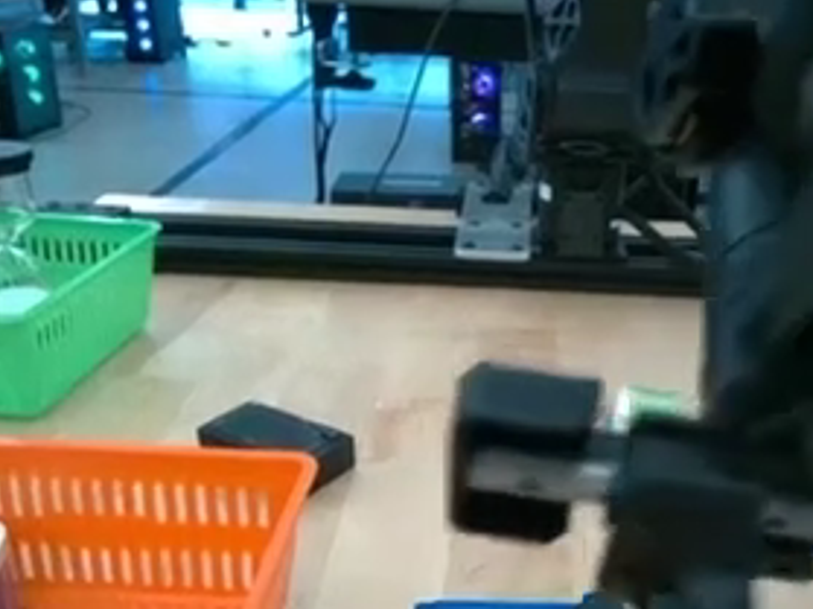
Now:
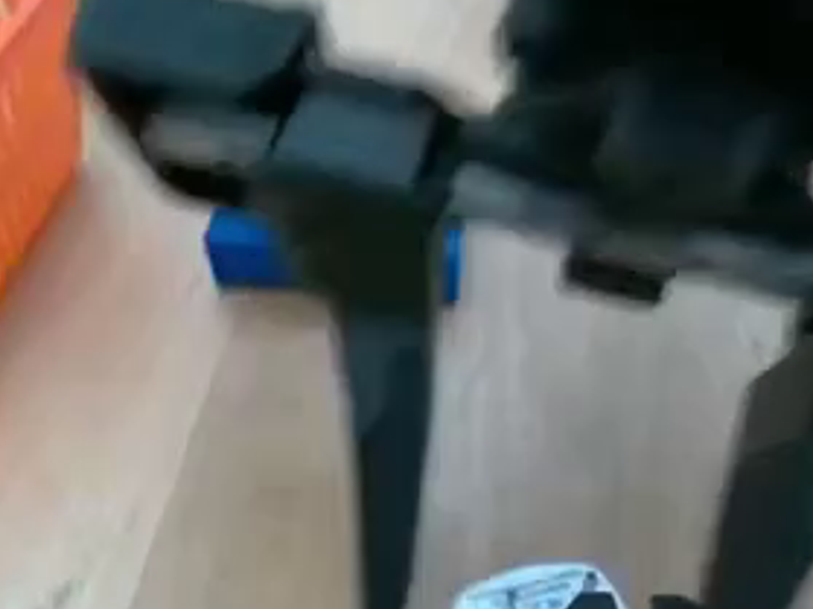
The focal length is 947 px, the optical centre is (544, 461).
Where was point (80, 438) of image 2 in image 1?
out of view
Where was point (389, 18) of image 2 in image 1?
hidden
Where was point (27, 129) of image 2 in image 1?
[275, 597]
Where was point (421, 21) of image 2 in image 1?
hidden
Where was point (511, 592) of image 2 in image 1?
out of view
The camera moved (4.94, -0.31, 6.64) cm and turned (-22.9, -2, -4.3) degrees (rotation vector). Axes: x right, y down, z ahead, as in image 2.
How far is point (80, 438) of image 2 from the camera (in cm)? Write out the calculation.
Match in image 1: out of view, so can't triangulate
Estimated depth ≈ 20.6 cm
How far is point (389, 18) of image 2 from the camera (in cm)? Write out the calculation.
Match in image 1: hidden, so can't triangulate
Estimated depth ≈ 32.0 cm
